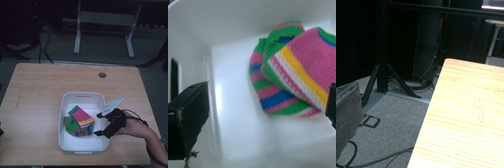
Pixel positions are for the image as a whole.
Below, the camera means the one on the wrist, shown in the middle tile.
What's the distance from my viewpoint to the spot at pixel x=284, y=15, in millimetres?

231 mm from the camera.

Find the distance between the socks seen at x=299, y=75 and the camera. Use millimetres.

180 mm, roughly.

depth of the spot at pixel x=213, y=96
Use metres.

The spot at pixel x=213, y=96 sits about 0.23 m away.

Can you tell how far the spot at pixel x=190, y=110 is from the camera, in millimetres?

It's about 73 mm away.

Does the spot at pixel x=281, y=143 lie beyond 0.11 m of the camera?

yes

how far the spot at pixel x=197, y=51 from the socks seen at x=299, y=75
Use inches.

I get 6 in.

